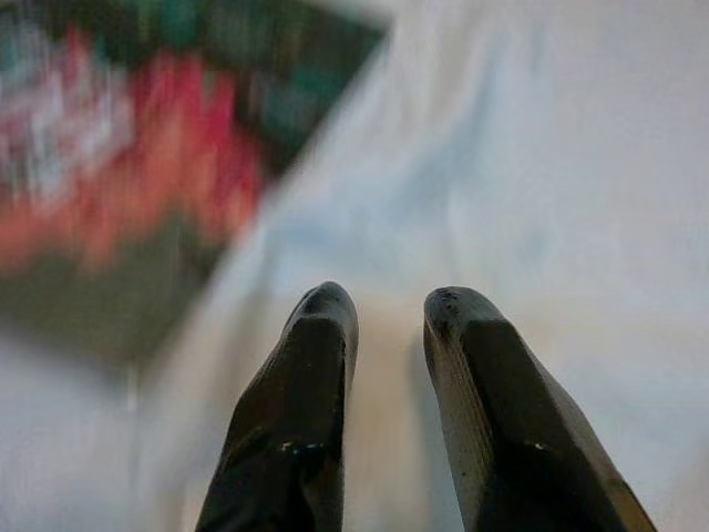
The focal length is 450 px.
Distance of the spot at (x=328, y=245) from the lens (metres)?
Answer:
Looks like 0.138m.
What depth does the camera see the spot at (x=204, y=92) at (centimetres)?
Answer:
Somewhere near 17.1cm.
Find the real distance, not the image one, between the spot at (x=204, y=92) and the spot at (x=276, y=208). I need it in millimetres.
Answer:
The distance is about 64mm.
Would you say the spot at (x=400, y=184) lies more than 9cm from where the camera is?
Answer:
Yes.
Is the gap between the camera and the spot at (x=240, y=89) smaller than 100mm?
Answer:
No.
